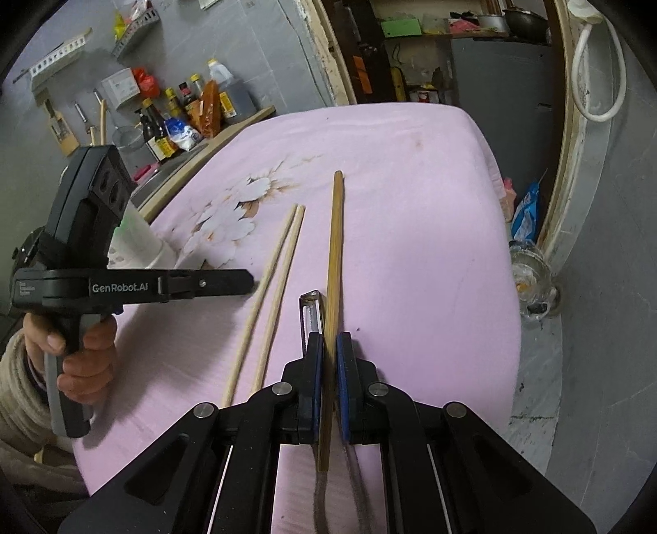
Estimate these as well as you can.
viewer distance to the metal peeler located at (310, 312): 144 mm
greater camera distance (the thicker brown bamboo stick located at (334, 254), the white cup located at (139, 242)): the white cup
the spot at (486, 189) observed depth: 164 mm
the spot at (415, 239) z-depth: 153 mm
